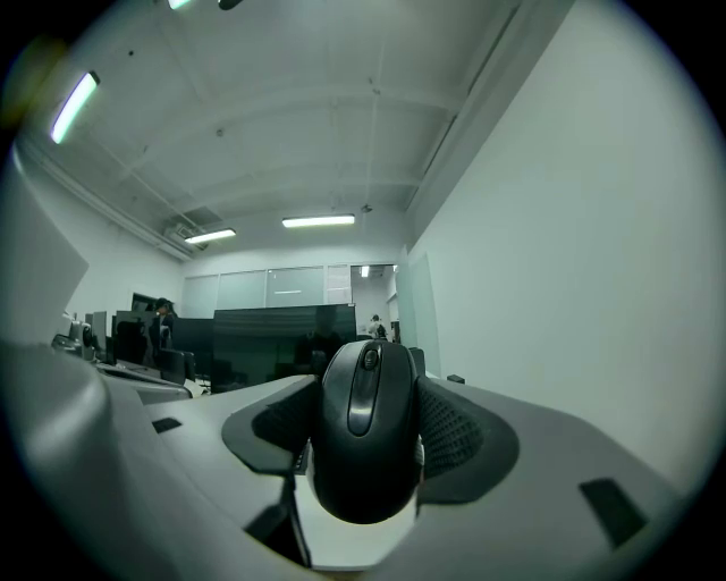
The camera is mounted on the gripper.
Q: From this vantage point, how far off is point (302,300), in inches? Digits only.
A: 136.5
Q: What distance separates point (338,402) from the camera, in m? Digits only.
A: 0.090
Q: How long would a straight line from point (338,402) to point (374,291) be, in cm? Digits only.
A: 381.0
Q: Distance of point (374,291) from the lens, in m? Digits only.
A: 3.893
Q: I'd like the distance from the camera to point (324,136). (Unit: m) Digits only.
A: 2.121
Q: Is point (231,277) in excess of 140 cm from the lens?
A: yes
